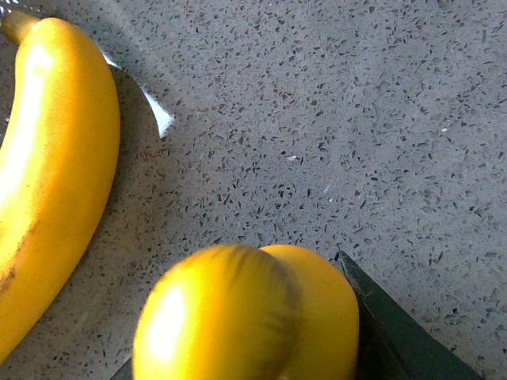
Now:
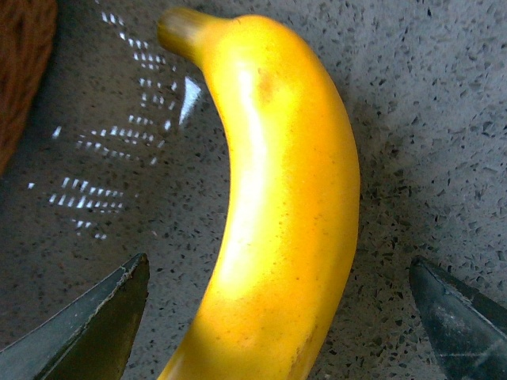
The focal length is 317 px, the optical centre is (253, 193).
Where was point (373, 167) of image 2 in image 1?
[147, 134]
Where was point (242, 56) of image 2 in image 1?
[32, 41]
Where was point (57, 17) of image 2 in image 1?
out of view
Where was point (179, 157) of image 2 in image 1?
hidden
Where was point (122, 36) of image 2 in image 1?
out of view
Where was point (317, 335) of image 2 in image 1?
[42, 231]
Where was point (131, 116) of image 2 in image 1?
out of view
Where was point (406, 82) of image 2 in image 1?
[177, 76]
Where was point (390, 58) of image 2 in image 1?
[169, 59]
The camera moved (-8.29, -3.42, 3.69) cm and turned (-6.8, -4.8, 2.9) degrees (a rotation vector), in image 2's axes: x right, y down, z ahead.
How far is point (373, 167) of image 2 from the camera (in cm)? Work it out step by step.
In image 1: (147, 134)
Lens distortion: small
Corrected for the turn = (147, 134) rotated by (6.8, 4.8, -2.9) degrees = (169, 101)
Shift in x = 169 − 373 = -204 px
Pixels from centre = 169 − 253 = -84 px
Depth = (focal length × move right − pixels from centre × move ahead) ÷ shift = (317 × (-8.29) − (-84) × 3.69) ÷ (-204) = (-2627.93 − (-309.96)) ÷ (-204) = -2317.97 ÷ (-204) = 11.4 cm
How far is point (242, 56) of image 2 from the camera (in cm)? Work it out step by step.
In image 1: (32, 41)
Lens distortion: small
Corrected for the turn = (32, 41) rotated by (6.8, 4.8, -2.9) degrees = (49, 13)
Shift in x = 49 − 242 = -193 px
Pixels from centre = 49 − 253 = -204 px
Depth = (focal length × move right − pixels from centre × move ahead) ÷ shift = (317 × (-8.29) − (-204) × 3.69) ÷ (-193) = (-2627.93 − (-752.76)) ÷ (-193) = -1875.17 ÷ (-193) = 9.7 cm
